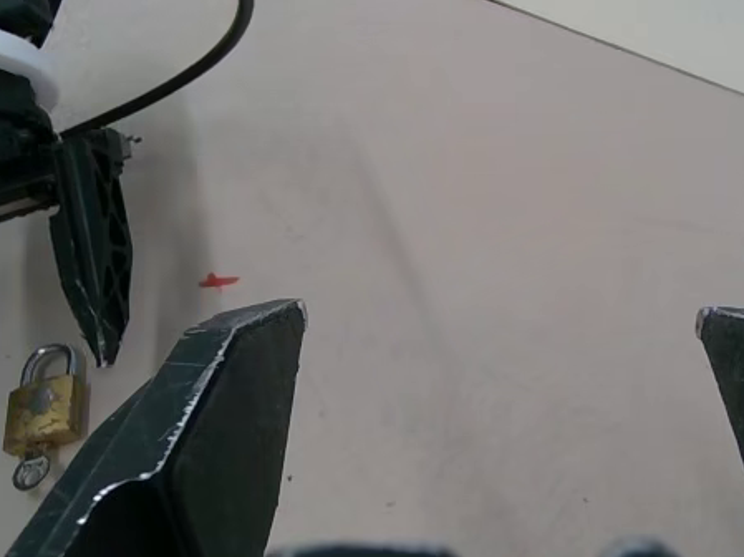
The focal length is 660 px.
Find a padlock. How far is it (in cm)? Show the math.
Location: (42, 406)
Edges: (7, 413), (87, 421)
Apparent size = √((87 - 7)² + (421 - 413)²) = 80 px
True size ≈ 2.6 cm
Distance = focal length · true size / apparent size = 660 · 2.6 / 80 = 21.4 cm
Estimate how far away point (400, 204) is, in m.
0.271
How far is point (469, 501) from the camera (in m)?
0.195
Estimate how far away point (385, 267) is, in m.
0.253
